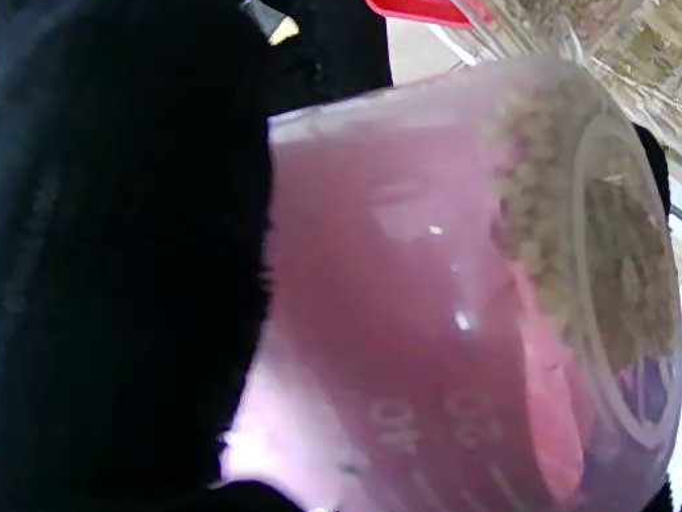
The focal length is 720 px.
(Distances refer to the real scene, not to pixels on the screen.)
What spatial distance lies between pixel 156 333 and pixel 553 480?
0.047 meters

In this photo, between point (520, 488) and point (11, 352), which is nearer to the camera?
point (11, 352)

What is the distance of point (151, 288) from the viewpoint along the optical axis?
0.221 feet

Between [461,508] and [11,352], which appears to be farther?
[461,508]

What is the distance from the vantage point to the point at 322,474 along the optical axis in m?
0.093

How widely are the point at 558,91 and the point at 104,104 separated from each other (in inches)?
1.83

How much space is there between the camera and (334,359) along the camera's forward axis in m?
0.088

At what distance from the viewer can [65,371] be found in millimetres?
64

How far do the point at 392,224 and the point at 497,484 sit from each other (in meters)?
0.033

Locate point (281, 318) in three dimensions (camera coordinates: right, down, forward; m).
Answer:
(-0.006, 0.007, 0.089)

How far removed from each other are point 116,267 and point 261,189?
0.055 ft

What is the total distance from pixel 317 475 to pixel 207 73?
0.162 ft

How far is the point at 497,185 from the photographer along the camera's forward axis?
0.076 meters

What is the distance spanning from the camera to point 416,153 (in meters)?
0.082

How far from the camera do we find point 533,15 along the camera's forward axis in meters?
0.148

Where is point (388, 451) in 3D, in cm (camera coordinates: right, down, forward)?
(0.6, 2.3, 8.9)

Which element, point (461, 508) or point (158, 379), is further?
point (461, 508)

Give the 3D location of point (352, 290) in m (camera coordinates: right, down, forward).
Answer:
(0.002, 0.004, 0.085)

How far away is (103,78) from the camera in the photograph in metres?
0.070

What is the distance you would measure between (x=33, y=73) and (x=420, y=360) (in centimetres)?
4.6

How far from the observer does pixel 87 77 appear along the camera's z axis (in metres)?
0.070
